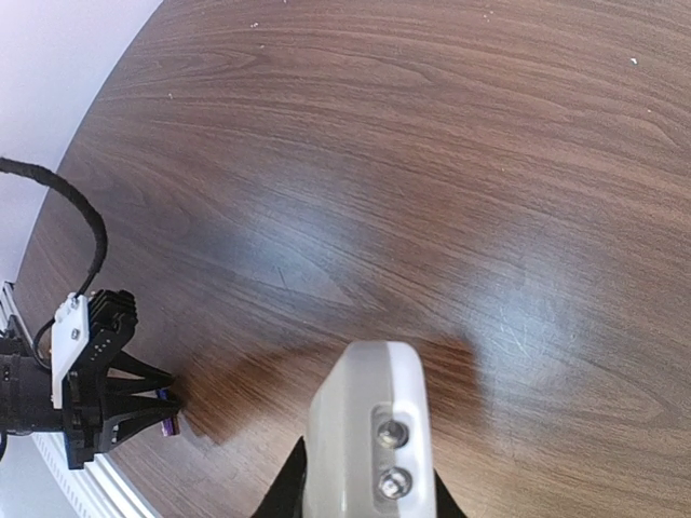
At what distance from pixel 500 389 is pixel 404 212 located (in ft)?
0.440

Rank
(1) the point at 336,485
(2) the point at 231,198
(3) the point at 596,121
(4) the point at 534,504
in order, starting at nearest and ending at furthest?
(1) the point at 336,485 < (4) the point at 534,504 < (3) the point at 596,121 < (2) the point at 231,198

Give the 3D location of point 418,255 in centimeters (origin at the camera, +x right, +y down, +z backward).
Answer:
(4.5, -0.1, -24.1)

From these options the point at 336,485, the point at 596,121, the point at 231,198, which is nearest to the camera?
the point at 336,485

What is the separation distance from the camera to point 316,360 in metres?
0.247

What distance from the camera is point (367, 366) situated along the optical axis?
6.1 centimetres

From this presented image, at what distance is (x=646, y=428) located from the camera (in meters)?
0.159

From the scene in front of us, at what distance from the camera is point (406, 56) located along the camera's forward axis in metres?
0.288

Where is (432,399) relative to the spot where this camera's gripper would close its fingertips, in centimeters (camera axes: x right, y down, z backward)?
(4.9, 3.5, -12.1)

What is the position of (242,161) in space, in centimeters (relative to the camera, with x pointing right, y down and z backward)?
(-9.9, -8.8, -31.9)

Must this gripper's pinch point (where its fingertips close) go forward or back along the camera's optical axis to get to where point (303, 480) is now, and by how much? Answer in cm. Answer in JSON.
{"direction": "back", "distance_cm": 2.3}

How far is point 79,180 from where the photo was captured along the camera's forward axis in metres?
0.448

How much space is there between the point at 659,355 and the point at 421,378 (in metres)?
0.213

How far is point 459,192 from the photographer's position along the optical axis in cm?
24.1

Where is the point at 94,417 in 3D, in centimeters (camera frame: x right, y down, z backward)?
(-17.3, 10.8, -18.9)

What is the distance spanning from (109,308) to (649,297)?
331mm

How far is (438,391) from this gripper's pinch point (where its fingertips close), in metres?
0.136

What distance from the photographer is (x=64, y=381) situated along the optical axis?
0.182m

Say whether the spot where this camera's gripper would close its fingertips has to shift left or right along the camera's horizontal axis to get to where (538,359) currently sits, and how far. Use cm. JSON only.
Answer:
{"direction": "right", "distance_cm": 11.2}

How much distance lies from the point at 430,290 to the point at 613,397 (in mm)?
141

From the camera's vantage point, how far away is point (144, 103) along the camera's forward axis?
1.403ft

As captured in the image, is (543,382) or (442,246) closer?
(543,382)

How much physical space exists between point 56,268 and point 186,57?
355 millimetres

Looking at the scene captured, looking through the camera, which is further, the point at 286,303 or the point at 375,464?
the point at 286,303

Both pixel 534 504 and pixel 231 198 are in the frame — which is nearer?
pixel 534 504

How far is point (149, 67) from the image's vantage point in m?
0.459

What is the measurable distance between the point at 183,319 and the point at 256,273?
87 millimetres
